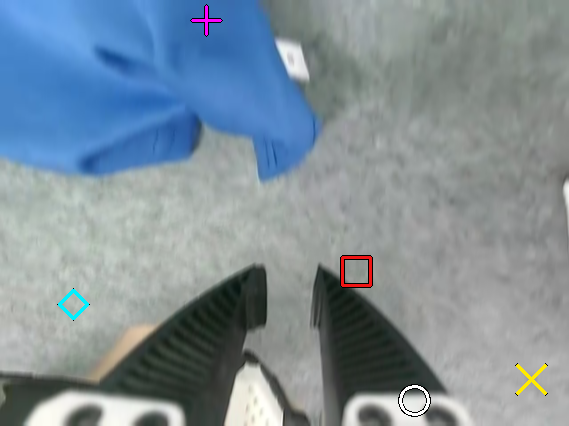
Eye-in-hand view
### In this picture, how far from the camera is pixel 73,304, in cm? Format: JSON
{"result_cm": 25.0}

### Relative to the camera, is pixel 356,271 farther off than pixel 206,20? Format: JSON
{"result": true}

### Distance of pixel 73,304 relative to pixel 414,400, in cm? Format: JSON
{"result_cm": 23.7}

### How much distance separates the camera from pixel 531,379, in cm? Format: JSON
{"result_cm": 26.9}

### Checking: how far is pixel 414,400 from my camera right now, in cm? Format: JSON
{"result_cm": 7.7}

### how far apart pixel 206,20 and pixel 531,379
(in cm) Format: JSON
{"result_cm": 29.1}

